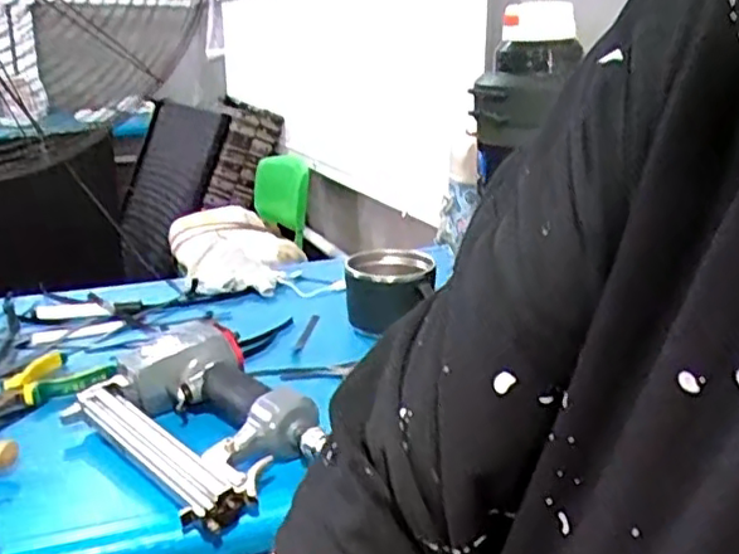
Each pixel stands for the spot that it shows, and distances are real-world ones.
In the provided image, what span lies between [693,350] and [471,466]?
0.089 metres

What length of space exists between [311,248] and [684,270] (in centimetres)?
190.1

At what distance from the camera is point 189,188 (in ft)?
8.667

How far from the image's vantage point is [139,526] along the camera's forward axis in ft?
1.756

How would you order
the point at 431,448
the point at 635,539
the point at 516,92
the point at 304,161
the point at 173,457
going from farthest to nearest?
the point at 304,161 > the point at 516,92 > the point at 173,457 > the point at 431,448 > the point at 635,539

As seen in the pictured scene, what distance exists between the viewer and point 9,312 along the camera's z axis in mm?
952

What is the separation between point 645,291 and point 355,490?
131mm

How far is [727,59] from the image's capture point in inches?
7.61

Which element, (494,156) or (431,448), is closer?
(431,448)

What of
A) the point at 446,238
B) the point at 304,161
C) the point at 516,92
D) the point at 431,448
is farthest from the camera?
the point at 304,161

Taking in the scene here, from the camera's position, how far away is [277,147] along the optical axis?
248.3 cm

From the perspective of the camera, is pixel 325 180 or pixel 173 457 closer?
pixel 173 457

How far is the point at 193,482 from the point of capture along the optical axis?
0.534 meters

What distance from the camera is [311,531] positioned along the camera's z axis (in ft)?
0.947

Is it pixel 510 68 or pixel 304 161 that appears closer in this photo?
pixel 510 68

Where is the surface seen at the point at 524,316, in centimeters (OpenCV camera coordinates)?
(4.9, 1.2, 23.6)

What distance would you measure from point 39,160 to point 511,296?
106.4 cm

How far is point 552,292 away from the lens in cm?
23.2

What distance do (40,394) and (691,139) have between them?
2.238 feet

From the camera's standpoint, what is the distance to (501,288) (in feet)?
0.804

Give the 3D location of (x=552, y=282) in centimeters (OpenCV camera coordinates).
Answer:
(5.7, 0.2, 23.3)

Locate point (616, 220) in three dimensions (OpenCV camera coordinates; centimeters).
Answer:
(7.2, -1.6, 21.8)

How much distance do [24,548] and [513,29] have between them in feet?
2.204
